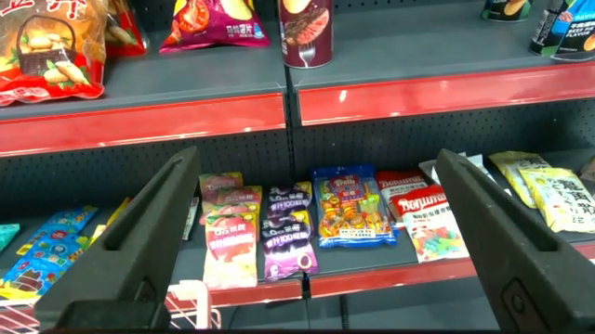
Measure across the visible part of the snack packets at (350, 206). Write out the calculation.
Physical span ≈ 15.0 cm
Edges: (318, 210), (382, 203)
Span in pixels = √((382 - 318)² + (210 - 203)²) = 64 px
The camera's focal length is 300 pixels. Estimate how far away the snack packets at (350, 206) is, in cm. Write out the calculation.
Depth = focal length × physical span / span in pixels = 300 × 15.0 / 64 = 70.3 cm
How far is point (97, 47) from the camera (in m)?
0.38
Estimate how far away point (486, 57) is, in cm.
35.1
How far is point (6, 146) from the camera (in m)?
0.34
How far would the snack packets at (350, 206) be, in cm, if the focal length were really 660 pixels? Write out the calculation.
Depth = focal length × physical span / span in pixels = 660 × 15.0 / 64 = 154.7 cm
